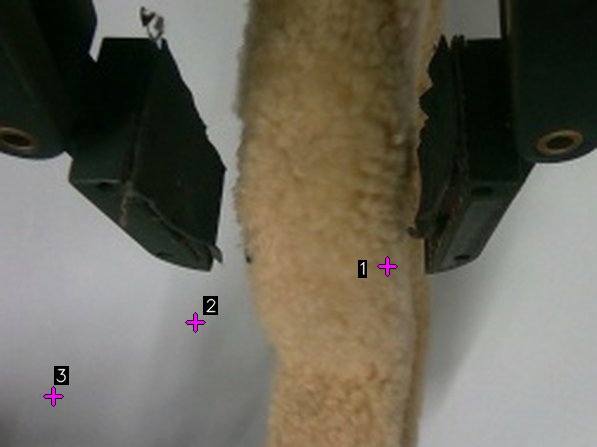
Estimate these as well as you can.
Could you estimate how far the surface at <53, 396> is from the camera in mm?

271 millimeters

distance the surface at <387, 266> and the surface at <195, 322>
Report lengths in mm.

176 millimeters

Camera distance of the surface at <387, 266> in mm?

91 millimeters

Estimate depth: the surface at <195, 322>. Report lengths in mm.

251 millimeters

